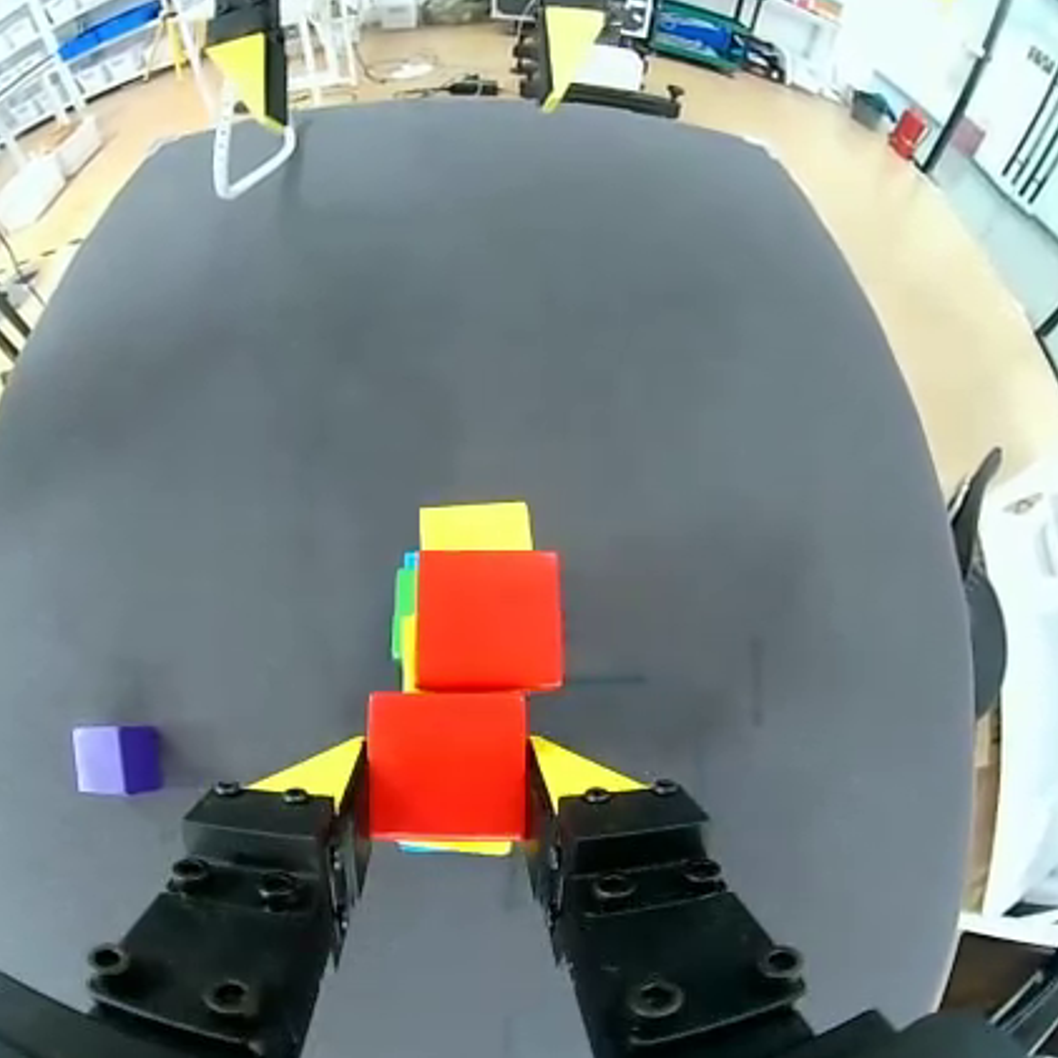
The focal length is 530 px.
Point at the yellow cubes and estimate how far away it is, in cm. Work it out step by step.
Pixel: (473, 526)
Edges: (420, 525), (531, 525)
Size in the image = 531 - 420 = 111 px
Physical size ≈ 3.0 cm
Depth = focal length * physical size / size in the image = 530 * 3.0 / 111 = 14.3 cm
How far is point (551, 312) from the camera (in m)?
0.28
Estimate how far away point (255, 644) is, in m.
0.22
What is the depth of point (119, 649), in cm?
22.0
